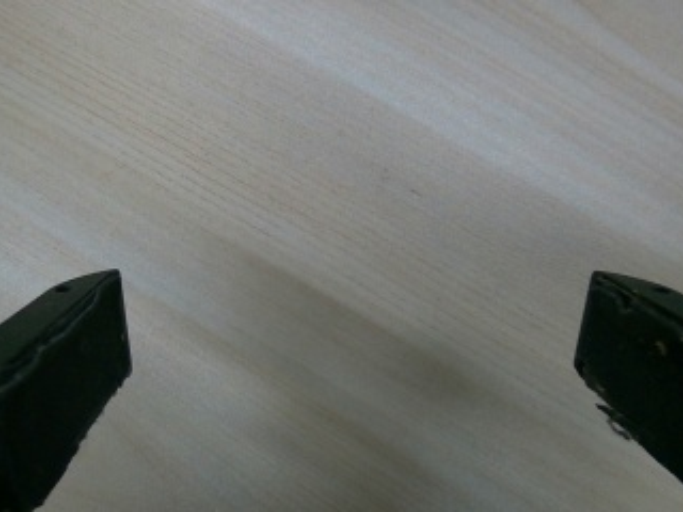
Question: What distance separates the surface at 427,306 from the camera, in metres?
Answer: 0.130

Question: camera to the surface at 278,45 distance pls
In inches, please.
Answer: 5.3

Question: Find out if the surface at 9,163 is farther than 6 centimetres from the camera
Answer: yes

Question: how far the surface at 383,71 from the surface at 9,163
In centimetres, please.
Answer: 11.3

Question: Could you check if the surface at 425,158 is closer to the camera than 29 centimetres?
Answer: yes

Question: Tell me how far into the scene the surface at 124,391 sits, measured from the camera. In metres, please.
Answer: 0.127

